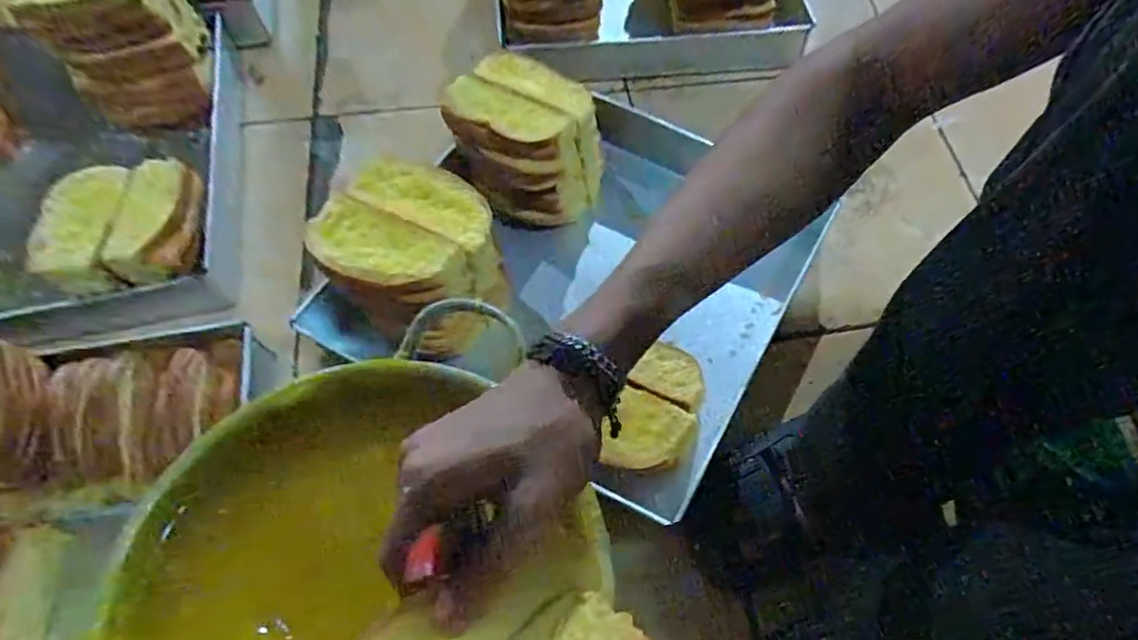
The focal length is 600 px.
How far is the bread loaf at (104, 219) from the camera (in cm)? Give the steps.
Endpoints: (28, 235), (201, 235)
Physical size ≈ 16.6 cm
Size in the image = 201 − 28 = 173 px
Distance = focal length × physical size ÷ size in the image = 600 × 16.6 ÷ 173 = 57.6 cm
